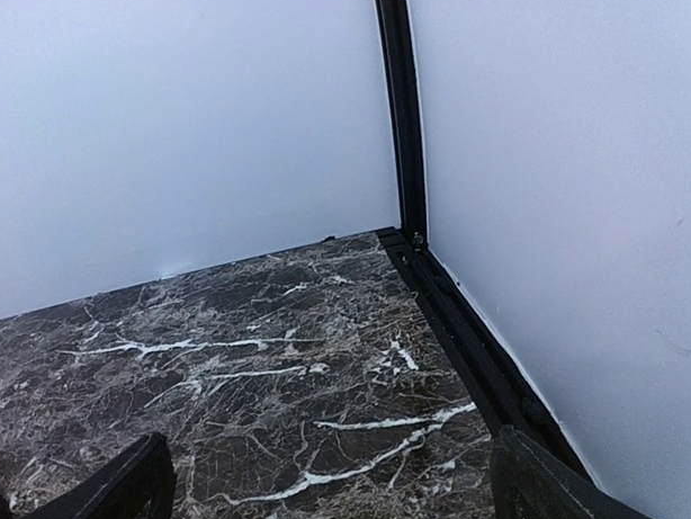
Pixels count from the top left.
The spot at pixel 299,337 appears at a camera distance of 35 cm.
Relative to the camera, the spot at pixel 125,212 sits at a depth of 46 cm.
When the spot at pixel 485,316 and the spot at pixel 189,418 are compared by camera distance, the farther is the spot at pixel 485,316.
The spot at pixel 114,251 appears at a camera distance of 48 cm.
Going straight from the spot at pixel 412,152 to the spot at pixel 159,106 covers 32 cm.
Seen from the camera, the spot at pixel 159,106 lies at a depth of 41 cm.
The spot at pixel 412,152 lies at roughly 48 cm from the camera.
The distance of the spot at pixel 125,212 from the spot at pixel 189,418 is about 31 cm.
